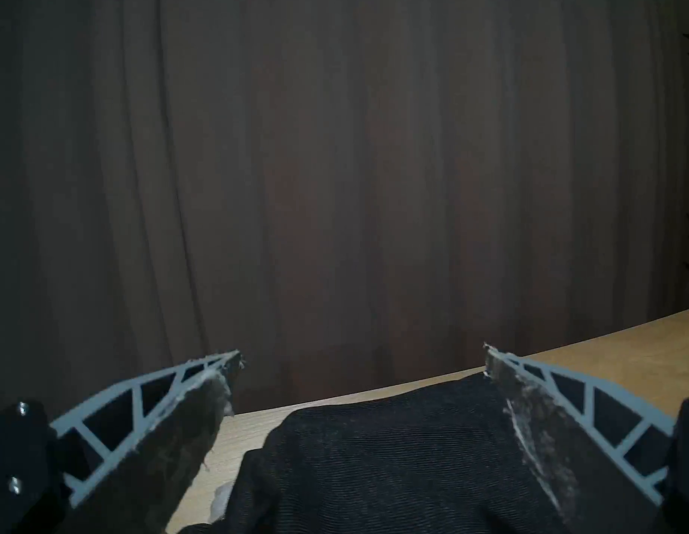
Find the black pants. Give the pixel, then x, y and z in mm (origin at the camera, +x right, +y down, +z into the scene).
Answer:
(390, 485), at (20, 101, 162)

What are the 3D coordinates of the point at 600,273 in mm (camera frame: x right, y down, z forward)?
(799, 24, 1045)

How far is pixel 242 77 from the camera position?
0.78 metres

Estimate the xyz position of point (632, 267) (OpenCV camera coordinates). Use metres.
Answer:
(0.941, 0.005, 1.066)

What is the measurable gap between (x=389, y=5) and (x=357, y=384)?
3.170ft

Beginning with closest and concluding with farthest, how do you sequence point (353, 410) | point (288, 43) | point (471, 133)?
point (353, 410) < point (288, 43) < point (471, 133)

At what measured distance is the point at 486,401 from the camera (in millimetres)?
229

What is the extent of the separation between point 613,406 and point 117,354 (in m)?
0.99

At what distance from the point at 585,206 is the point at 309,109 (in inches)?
32.51

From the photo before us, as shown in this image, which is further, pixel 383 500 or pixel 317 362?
pixel 317 362

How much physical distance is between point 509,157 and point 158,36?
34.90 inches

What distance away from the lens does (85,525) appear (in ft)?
0.17

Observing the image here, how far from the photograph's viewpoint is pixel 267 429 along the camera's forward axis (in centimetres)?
36.7

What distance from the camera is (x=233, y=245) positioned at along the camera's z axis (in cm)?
85.3

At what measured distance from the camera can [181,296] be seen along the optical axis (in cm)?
84.8

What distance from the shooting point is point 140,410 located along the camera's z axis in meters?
0.08

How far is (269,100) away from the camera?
2.626ft

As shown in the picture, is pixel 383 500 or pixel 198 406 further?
pixel 383 500
